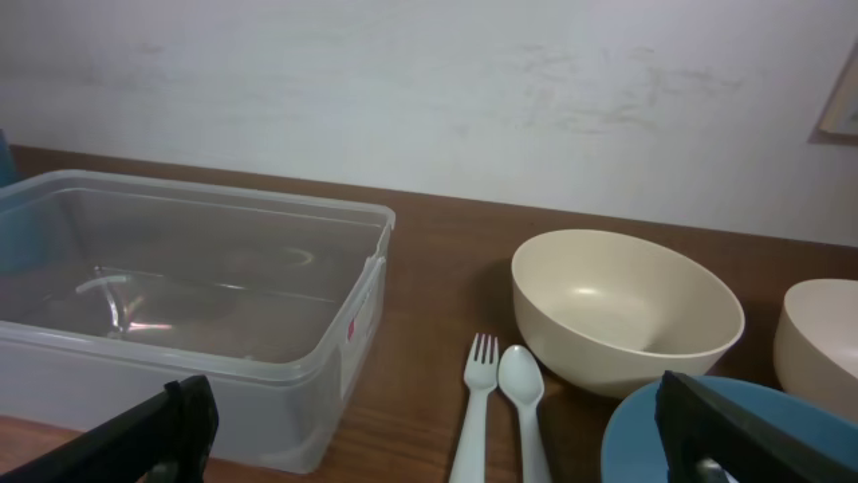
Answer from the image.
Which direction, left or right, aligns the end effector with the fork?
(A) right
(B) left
(A) right
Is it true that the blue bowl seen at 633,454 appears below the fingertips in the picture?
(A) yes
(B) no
(A) yes
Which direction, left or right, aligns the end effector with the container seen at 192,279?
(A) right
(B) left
(B) left
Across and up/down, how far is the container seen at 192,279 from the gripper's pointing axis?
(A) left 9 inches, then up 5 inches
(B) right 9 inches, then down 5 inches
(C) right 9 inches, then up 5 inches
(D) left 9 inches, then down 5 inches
(D) left 9 inches, then down 5 inches
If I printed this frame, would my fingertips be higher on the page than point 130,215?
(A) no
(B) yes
(A) no
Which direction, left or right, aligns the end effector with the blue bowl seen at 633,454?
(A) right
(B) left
(A) right
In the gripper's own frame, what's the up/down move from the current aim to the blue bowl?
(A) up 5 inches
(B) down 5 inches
(B) down 5 inches
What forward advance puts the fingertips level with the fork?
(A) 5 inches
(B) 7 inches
(B) 7 inches
